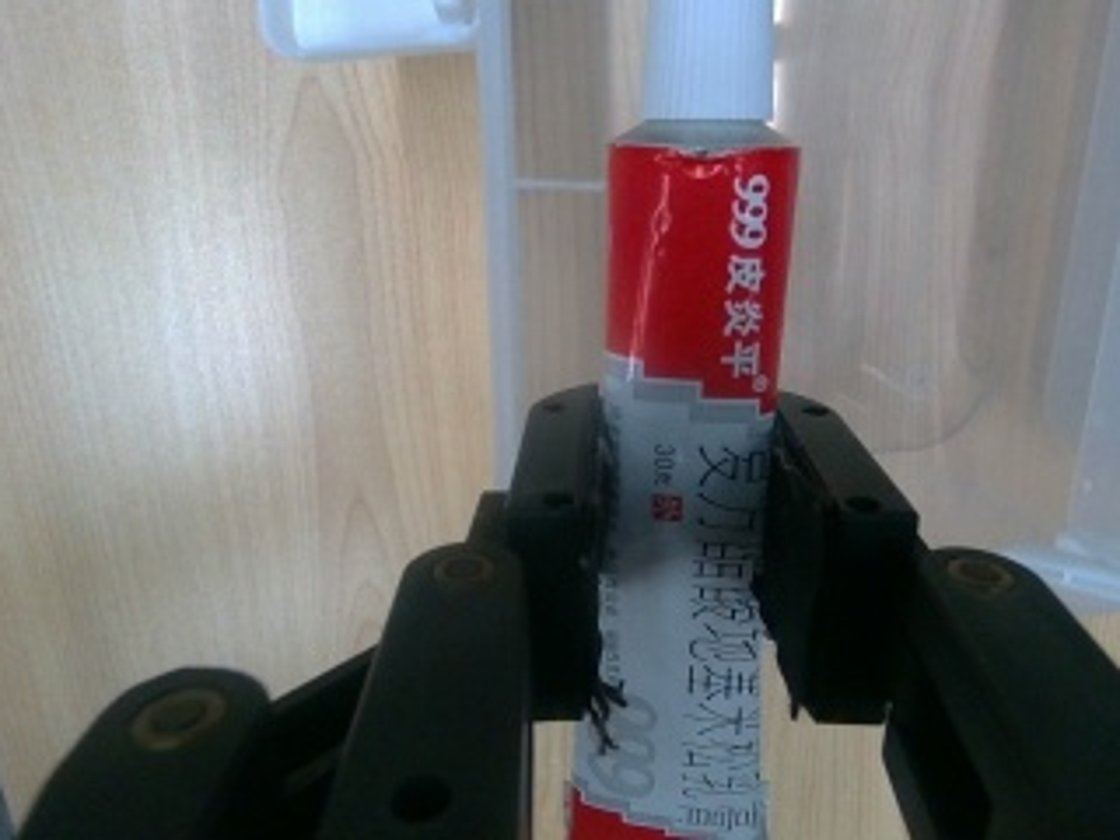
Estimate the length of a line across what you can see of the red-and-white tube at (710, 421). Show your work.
Actual size: about 1.9 cm
Endpoints: (607, 416), (768, 424)
Apparent size = sqrt((768 - 607)^2 + (424 - 416)^2) = 161 px
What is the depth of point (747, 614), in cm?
9.4
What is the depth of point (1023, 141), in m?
0.256
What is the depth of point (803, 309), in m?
0.259
